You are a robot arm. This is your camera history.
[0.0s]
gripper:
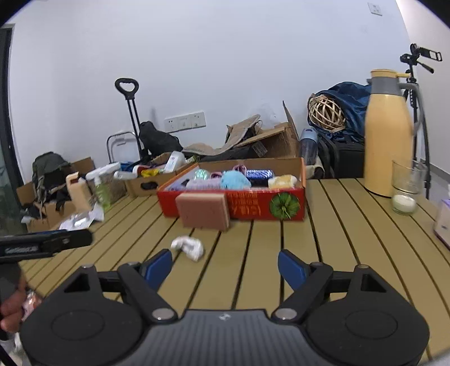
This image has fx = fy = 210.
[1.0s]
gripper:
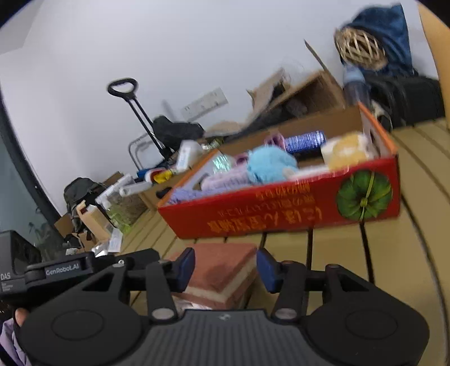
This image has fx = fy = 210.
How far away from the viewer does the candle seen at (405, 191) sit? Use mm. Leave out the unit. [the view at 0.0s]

305

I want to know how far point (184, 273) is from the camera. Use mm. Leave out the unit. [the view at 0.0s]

301

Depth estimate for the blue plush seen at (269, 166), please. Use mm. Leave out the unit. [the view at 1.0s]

278

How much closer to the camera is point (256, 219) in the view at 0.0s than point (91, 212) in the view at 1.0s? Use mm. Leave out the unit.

121

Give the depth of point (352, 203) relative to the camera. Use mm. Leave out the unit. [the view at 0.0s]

401

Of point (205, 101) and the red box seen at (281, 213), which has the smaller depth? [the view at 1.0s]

red box seen at (281, 213)

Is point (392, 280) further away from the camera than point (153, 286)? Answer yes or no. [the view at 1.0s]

Yes

